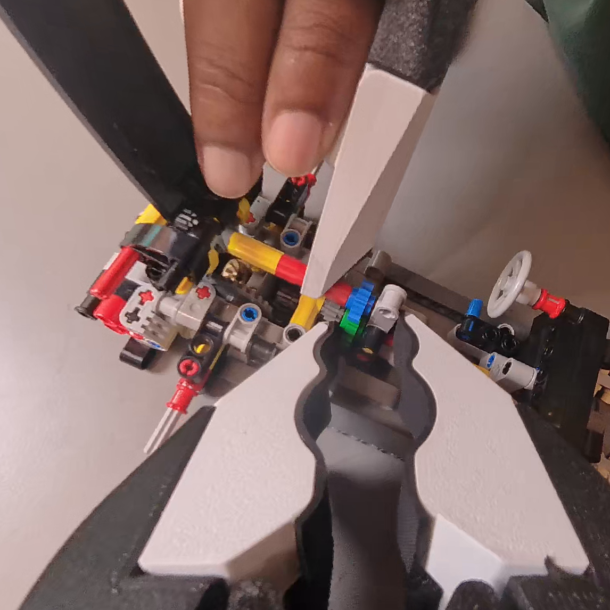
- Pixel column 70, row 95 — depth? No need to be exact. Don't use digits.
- Four inches.
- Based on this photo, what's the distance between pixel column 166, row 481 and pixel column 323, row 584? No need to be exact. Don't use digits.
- Four inches.
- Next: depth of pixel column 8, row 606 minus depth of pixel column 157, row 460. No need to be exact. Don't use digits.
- Two inches.
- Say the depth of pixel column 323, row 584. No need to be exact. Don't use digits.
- Five inches.
